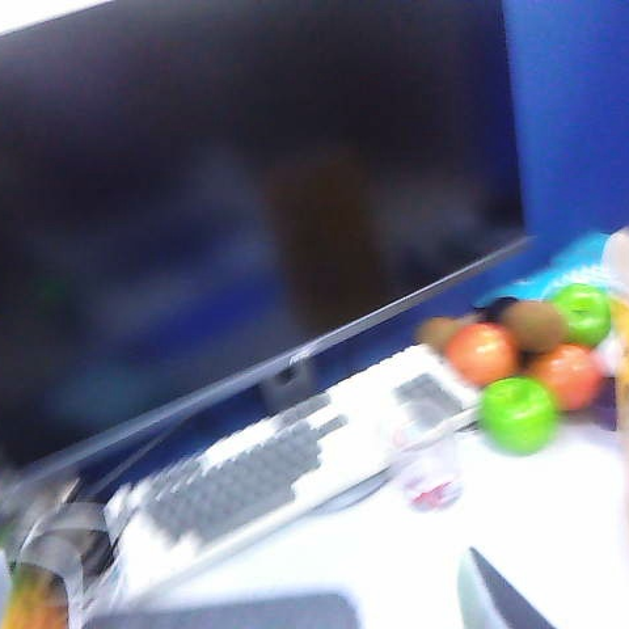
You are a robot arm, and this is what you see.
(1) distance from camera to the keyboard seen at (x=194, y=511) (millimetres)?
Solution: About 650 mm.
